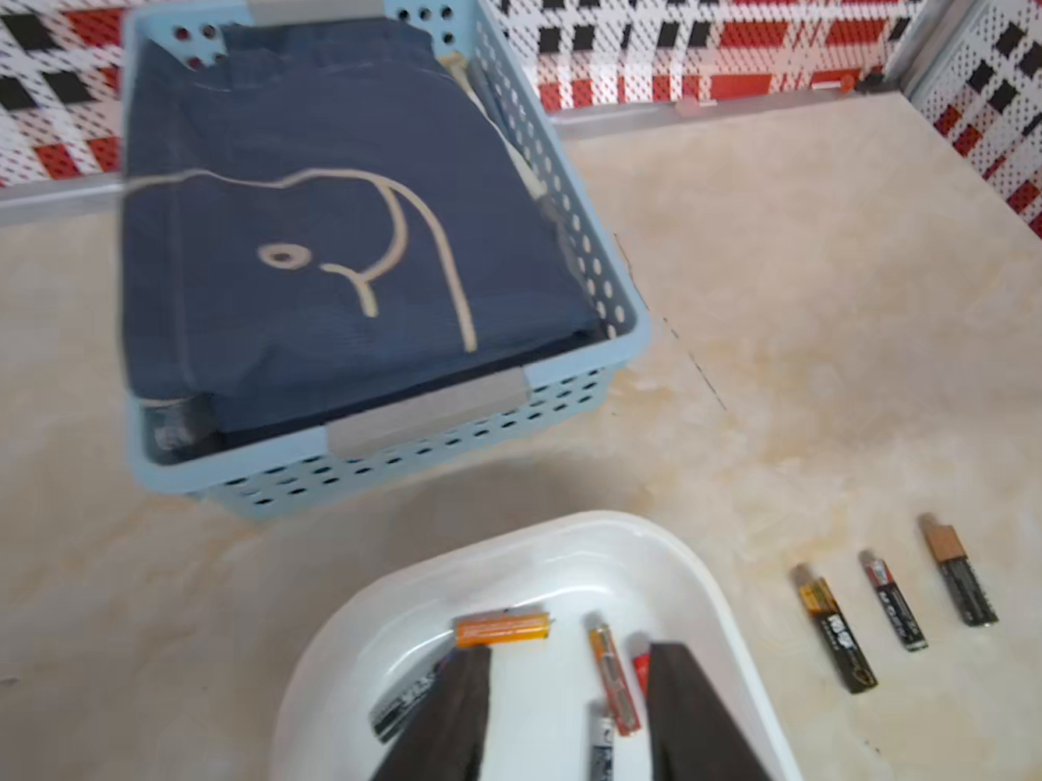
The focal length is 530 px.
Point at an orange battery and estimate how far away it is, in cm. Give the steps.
Position in the image: (497, 629)
Edges: (456, 634), (549, 623)
Size in pixels = sqrt((549 - 456)^2 + (634 - 623)^2) = 94 px
Actual size ≈ 4.3 cm
Depth = focal length * actual size / size in pixels = 530 * 4.3 / 94 = 24.2 cm
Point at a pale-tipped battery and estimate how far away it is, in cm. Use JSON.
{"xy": [892, 600], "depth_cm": 27.6}
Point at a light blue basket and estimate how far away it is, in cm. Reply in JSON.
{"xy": [393, 431], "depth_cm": 20.4}
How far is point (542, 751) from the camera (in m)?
0.229
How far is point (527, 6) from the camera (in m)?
0.411
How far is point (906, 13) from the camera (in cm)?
52.5
